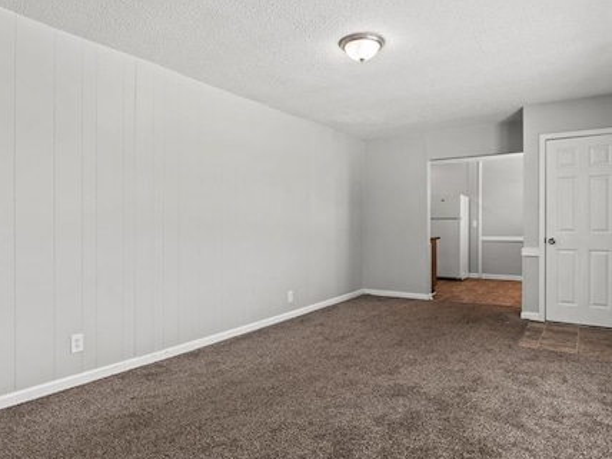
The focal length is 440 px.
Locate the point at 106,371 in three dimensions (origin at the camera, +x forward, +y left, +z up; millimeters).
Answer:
(3266, 1447, -1033)

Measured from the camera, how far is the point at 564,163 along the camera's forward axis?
4.62 metres

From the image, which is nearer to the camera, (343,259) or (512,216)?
(343,259)

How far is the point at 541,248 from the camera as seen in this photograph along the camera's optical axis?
15.5ft

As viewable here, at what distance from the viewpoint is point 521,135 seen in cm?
553

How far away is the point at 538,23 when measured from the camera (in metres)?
2.82

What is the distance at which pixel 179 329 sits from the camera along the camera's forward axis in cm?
384

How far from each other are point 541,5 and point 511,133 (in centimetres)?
326

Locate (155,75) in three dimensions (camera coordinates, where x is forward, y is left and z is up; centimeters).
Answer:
(364, 122, 126)

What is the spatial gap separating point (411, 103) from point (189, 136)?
2.40 metres

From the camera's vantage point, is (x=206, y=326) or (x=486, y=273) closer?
(x=206, y=326)

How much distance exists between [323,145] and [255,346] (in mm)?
2954

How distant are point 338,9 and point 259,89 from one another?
5.61 feet

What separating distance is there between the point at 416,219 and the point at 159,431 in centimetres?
482

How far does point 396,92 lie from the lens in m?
4.36

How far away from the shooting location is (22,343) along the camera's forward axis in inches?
111

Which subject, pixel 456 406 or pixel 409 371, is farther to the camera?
pixel 409 371

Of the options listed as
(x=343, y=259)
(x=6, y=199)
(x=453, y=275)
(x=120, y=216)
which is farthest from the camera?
(x=453, y=275)

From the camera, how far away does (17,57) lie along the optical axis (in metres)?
2.82

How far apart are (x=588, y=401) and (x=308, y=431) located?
1743 millimetres

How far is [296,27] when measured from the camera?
2.97m

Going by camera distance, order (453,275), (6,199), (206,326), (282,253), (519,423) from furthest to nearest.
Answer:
(453,275) → (282,253) → (206,326) → (6,199) → (519,423)

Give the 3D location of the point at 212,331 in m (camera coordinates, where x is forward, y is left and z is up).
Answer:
(4.16, 0.87, -0.95)
